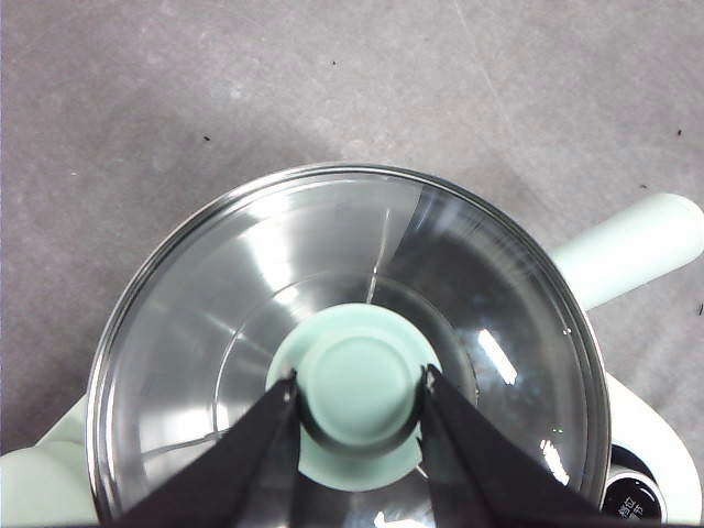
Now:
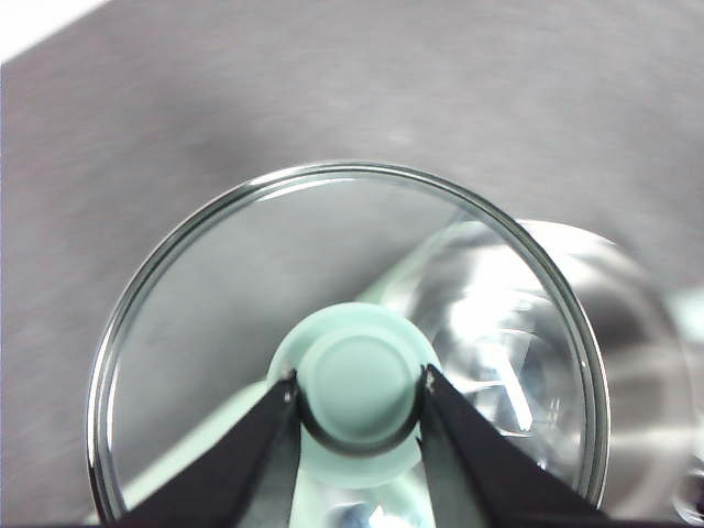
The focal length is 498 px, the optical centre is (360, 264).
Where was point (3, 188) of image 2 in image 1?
out of view
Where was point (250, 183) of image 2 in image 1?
moved
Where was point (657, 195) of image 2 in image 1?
[554, 121]
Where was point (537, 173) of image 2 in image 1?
[408, 114]
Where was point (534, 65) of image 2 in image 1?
out of view
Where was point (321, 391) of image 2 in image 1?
moved
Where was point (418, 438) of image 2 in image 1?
moved
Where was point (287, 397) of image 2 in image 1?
on the gripper
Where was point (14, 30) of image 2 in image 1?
out of view
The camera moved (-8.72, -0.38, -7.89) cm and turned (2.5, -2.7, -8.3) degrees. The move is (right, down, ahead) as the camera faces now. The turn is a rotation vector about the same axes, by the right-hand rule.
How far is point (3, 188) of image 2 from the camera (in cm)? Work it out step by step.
Same point in image 1: out of view, so can't triangulate
Depth ≈ 40.8 cm
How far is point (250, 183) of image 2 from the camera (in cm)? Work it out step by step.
Same point in image 1: it moved, so can't triangulate
Depth ≈ 16.8 cm
